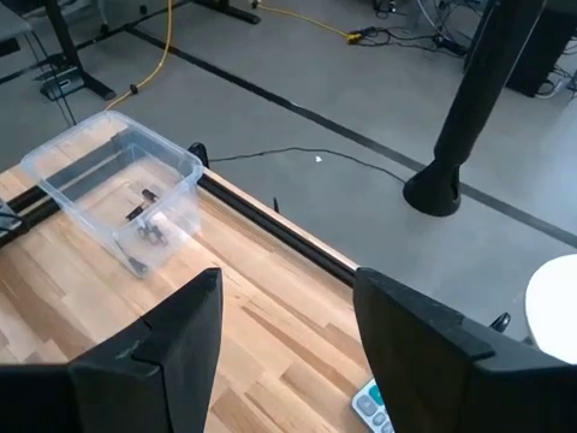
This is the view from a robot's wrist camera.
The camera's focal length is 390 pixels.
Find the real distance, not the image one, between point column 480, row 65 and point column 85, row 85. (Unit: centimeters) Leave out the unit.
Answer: 234
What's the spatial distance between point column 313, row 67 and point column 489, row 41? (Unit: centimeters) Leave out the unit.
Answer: 157
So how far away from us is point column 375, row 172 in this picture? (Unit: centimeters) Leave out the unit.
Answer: 209
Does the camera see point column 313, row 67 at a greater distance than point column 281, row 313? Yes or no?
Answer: Yes.
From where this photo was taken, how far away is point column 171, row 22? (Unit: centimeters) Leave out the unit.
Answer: 322
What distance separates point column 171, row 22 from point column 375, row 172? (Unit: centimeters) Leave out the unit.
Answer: 231
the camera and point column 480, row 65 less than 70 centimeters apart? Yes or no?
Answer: No.
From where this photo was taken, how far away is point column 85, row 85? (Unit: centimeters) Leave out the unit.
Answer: 253
